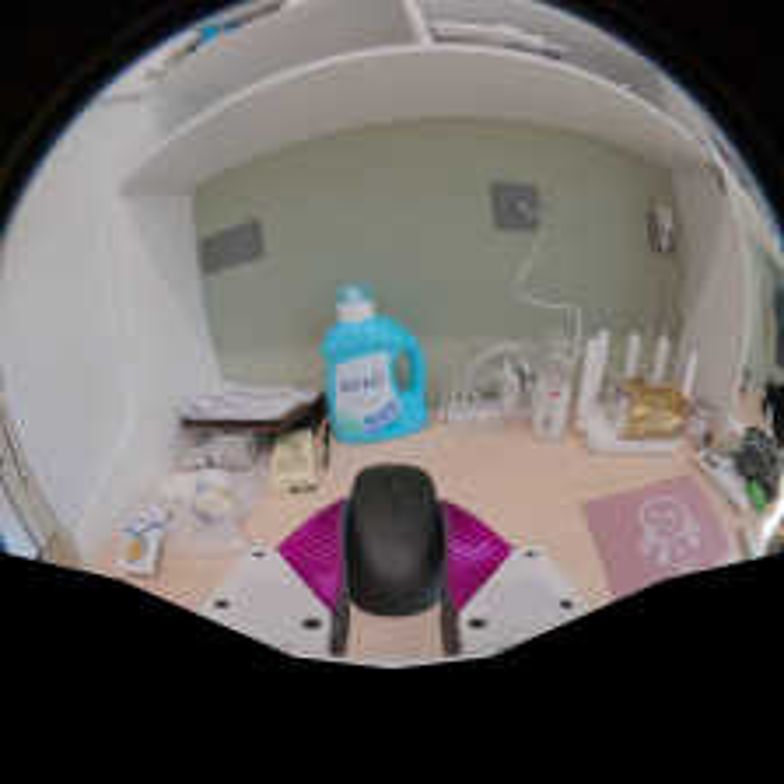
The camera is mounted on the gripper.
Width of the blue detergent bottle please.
16 cm
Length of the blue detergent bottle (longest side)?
26 cm
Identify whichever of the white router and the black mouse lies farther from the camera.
The white router
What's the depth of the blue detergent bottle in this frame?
52 cm
